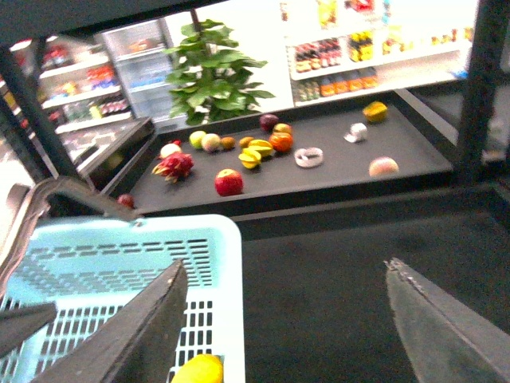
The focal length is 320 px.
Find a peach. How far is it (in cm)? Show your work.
Position in the image: (383, 166)
Edges: (369, 169), (397, 163)
Size in the image = √((397 - 369)² + (169 - 163)²) = 29 px
Real size ≈ 8.0 cm
Depth = focal length × real size / size in the image = 320 × 8.0 / 29 = 88.3 cm
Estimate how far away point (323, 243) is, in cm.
77.5
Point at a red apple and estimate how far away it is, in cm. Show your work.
Position in the image: (229, 182)
Edges: (214, 182), (243, 182)
Size in the image = 243 - 214 = 29 px
Real size ≈ 9.2 cm
Depth = focal length × real size / size in the image = 320 × 9.2 / 29 = 101.5 cm
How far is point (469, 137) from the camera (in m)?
0.699
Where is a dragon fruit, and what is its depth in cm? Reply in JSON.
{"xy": [173, 166], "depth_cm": 115.9}
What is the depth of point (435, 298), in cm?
7.7
